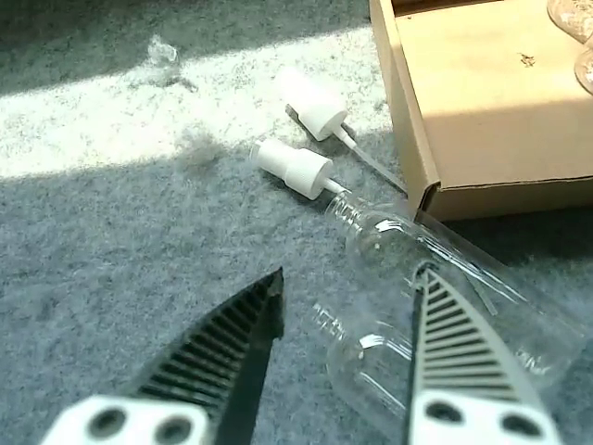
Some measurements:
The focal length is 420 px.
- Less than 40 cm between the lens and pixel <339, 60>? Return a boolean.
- true
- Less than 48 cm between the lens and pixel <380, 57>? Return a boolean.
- true
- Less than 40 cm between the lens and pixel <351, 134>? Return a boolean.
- true
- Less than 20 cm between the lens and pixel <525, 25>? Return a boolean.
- false
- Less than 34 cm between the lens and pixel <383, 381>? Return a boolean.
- true
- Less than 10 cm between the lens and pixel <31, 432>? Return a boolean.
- false
